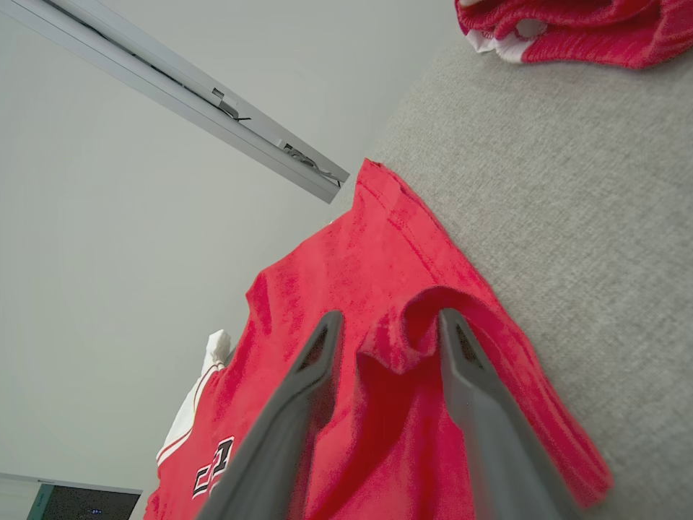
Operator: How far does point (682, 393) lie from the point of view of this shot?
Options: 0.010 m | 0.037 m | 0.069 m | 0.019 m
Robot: 0.069 m
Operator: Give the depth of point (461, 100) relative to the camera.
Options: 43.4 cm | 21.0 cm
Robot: 21.0 cm
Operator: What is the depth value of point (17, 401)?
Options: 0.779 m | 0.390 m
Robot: 0.779 m
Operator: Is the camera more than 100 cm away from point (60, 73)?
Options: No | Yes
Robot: No
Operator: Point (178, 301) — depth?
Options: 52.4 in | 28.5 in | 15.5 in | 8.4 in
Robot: 28.5 in
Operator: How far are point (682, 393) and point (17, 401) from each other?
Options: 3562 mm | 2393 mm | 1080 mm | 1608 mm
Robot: 1080 mm
